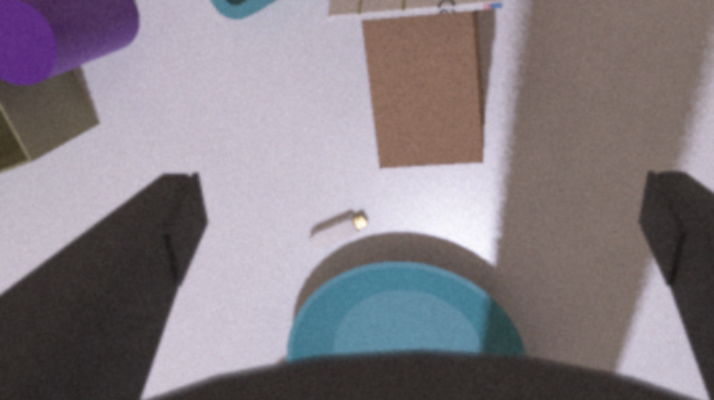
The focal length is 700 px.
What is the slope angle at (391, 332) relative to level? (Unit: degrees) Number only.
0
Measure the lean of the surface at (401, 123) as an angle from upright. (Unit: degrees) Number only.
90
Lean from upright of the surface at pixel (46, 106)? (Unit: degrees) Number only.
0
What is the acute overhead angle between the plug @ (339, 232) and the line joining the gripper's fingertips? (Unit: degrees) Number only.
26
